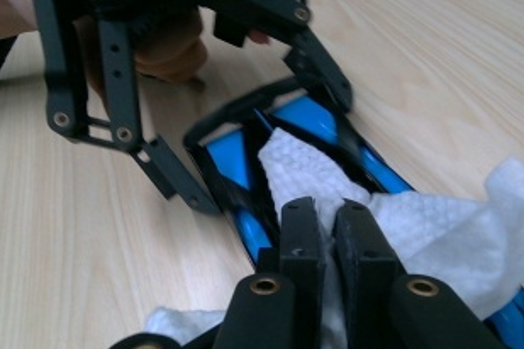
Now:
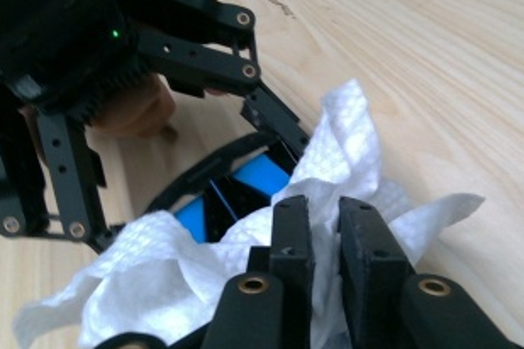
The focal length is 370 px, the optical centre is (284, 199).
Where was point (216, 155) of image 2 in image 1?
[259, 90]
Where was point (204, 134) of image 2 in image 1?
[233, 86]
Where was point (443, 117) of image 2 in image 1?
[471, 90]
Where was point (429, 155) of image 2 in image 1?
[458, 120]
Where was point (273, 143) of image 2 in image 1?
[316, 85]
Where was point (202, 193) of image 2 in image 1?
[246, 125]
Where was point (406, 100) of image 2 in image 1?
[436, 73]
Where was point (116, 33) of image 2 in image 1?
out of view
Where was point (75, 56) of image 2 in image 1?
out of view
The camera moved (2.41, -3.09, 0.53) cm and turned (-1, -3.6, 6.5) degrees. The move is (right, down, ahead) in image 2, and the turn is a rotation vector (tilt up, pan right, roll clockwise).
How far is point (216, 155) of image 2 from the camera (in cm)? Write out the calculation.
Match in image 1: (259, 90)
Lens distortion: small
With the camera's turn undone = (259, 90) rotated by (1, 3.6, -6.5) degrees = (270, 86)
Shift in y = 86 − 155 = -69 px
Pixels from centre = 86 − 199 = -113 px
Depth = (focal length × move down − pixels from centre × move ahead) ÷ shift = (370 × (-3.09) − (-113) × 0.53) ÷ (-69) = (-1143.3 − (-59.89)) ÷ (-69) = -1083.41 ÷ (-69) = 15.7 cm
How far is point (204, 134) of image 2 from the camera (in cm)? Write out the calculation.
Match in image 1: (233, 86)
Lens distortion: small
With the camera's turn undone = (233, 86) rotated by (1, 3.6, -6.5) degrees = (243, 85)
Shift in y = 85 − 134 = -49 px
Pixels from centre = 85 − 199 = -114 px
Depth = (focal length × move down − pixels from centre × move ahead) ÷ shift = (370 × (-3.09) − (-114) × 0.53) ÷ (-49) = (-1143.3 − (-60.42)) ÷ (-49) = -1082.88 ÷ (-49) = 22.1 cm
